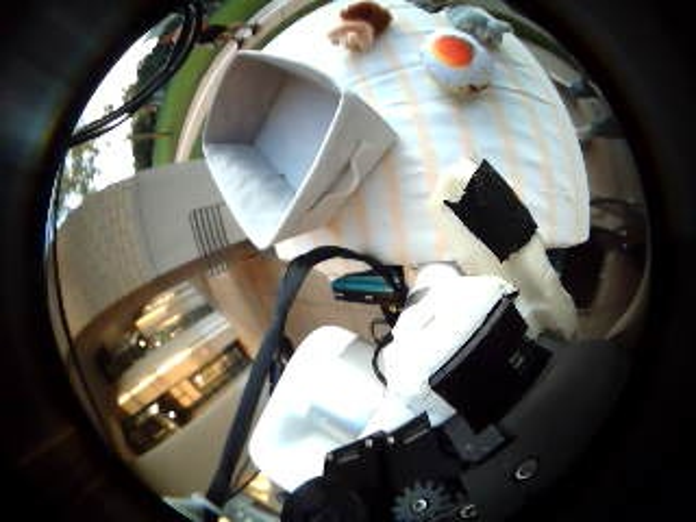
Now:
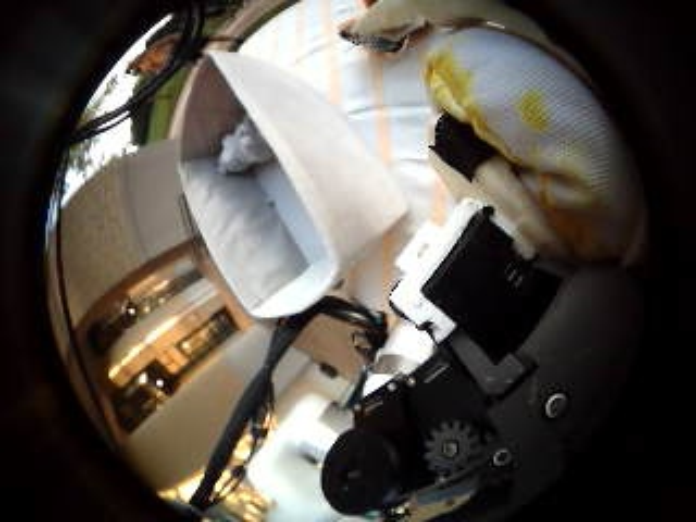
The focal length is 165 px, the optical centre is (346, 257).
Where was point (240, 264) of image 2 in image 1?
[253, 211]
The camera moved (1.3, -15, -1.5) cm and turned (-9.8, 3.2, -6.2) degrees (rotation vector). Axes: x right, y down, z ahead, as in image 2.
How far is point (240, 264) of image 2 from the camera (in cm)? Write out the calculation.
Match in image 1: (253, 211)
Lens distortion: too large to triangulate
Depth by eye ≈ 24.2 cm
